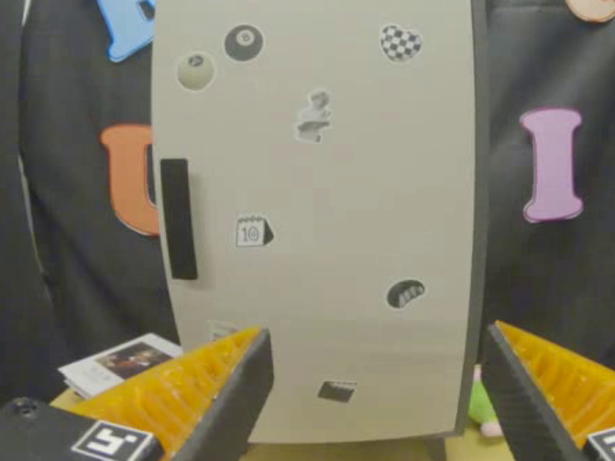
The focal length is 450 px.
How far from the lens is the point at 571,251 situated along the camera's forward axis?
106.0 centimetres

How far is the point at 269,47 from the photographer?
1.375 feet

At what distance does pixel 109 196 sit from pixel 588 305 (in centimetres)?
134.5

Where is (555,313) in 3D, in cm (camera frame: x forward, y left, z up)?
(110.4, -67.5, -28.9)

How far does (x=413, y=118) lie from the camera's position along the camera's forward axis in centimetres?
43.5

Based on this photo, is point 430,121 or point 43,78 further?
point 43,78

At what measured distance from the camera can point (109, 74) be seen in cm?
104.2

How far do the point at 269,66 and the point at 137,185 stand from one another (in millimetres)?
759

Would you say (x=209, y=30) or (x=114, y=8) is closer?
(x=209, y=30)

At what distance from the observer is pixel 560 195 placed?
1.02 metres

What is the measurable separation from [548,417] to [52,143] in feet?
4.07

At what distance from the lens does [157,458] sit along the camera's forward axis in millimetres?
83

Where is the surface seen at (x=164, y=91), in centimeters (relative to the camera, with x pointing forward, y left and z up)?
(42.8, 15.2, 15.9)

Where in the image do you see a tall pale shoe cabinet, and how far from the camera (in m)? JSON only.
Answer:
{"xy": [319, 168], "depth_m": 0.444}

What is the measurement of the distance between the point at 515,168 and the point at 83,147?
3.678 feet

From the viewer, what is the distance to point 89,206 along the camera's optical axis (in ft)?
3.59

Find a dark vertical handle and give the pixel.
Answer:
[176, 218]

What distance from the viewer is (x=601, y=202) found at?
1.01 metres
